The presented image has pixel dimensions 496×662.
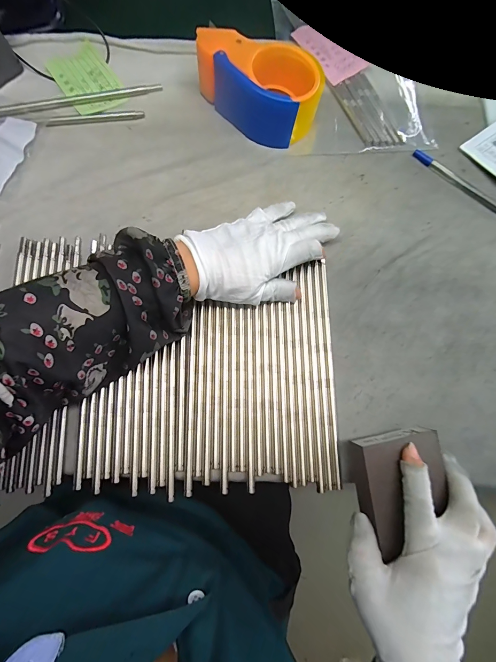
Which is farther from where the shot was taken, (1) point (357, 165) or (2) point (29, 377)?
(1) point (357, 165)

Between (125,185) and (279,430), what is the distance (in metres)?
0.315

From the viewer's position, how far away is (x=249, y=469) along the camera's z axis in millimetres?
272

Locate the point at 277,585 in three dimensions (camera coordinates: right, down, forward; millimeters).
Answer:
(36, 316, 373)

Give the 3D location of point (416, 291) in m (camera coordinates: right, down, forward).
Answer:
(0.181, -0.042, 0.325)

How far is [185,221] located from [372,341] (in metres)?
0.241

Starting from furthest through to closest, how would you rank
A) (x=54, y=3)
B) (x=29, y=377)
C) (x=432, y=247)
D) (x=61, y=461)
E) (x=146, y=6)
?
(x=146, y=6) → (x=54, y=3) → (x=432, y=247) → (x=61, y=461) → (x=29, y=377)

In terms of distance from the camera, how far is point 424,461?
0.237 metres

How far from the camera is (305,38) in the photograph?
39.7 centimetres

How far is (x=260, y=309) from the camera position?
1.010ft

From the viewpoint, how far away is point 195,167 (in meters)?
0.354

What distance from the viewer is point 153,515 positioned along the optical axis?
0.911 ft

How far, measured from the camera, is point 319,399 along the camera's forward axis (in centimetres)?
28.8

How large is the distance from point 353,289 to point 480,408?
170 millimetres

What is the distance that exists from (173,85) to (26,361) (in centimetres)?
38.8

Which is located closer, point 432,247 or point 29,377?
point 29,377

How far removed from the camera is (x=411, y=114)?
1.234 feet

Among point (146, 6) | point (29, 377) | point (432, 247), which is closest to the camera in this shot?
point (29, 377)

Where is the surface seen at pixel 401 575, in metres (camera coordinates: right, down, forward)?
(0.105, 0.167, 0.206)

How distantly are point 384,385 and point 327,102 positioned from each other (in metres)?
0.352

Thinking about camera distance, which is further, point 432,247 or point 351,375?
point 432,247

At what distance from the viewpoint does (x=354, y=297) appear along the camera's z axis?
1.047ft

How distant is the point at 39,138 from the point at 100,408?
319mm
